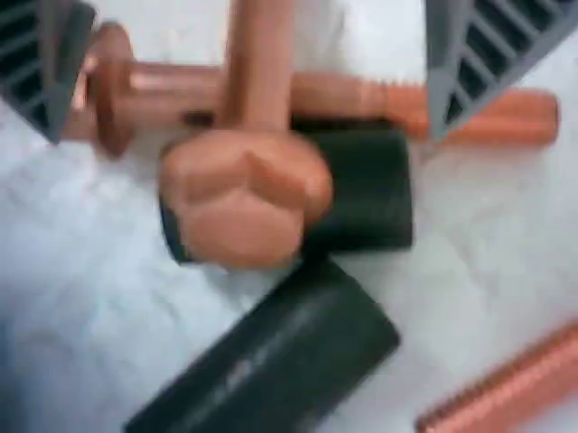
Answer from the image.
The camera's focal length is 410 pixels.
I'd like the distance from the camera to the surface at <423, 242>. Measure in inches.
5.2
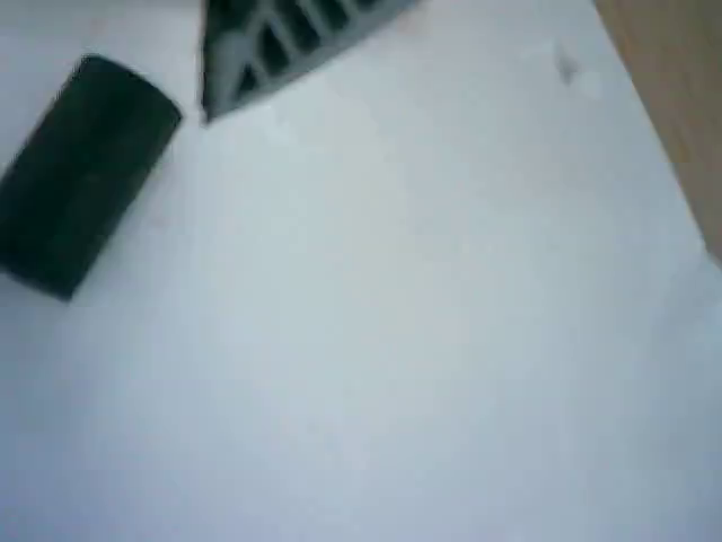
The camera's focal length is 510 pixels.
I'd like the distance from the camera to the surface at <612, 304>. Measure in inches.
7.8
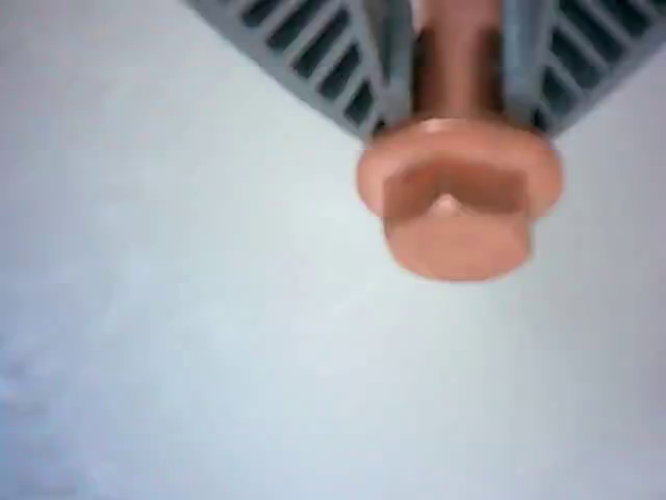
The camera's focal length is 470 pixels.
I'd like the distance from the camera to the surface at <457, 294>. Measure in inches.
6.2
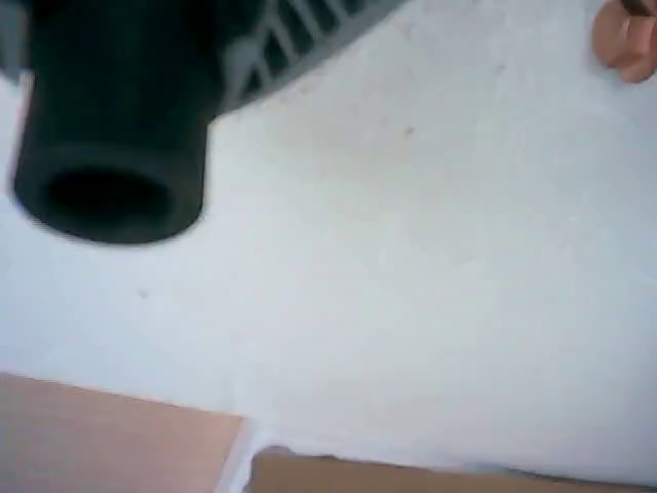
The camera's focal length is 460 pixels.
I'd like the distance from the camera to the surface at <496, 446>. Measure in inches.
10.8
